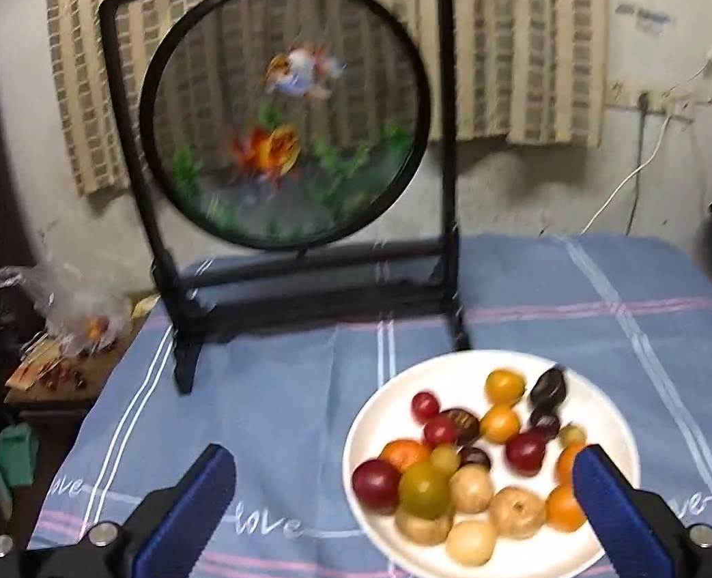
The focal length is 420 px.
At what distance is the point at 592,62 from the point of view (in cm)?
75.6

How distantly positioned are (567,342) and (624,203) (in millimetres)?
870

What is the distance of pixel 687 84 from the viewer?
2.696ft

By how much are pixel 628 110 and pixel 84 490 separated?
1371 millimetres

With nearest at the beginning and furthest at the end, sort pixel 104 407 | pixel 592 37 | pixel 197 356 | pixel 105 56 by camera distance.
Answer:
1. pixel 105 56
2. pixel 104 407
3. pixel 197 356
4. pixel 592 37

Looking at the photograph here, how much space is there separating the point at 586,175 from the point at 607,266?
615 mm

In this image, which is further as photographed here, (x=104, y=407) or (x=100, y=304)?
(x=100, y=304)

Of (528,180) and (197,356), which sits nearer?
(197,356)

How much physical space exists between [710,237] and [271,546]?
153.7cm

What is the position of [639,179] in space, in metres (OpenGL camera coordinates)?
(0.817, 0.345, -1.000)

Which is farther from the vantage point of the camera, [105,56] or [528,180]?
[528,180]

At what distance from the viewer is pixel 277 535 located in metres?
0.30

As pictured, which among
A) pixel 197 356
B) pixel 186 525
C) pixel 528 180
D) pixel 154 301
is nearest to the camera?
pixel 186 525

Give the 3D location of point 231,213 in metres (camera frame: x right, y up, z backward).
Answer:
(-0.137, 0.084, -0.442)

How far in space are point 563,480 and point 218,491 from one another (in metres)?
0.30

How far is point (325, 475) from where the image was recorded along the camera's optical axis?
0.35 metres

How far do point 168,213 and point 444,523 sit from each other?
1.16 m

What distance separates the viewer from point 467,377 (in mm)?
412

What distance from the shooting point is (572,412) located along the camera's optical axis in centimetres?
35.7

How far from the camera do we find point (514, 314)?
0.50m

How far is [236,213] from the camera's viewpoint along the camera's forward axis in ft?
1.45

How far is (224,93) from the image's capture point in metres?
0.37

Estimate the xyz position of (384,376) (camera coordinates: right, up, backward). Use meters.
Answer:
(0.031, -0.096, -0.457)
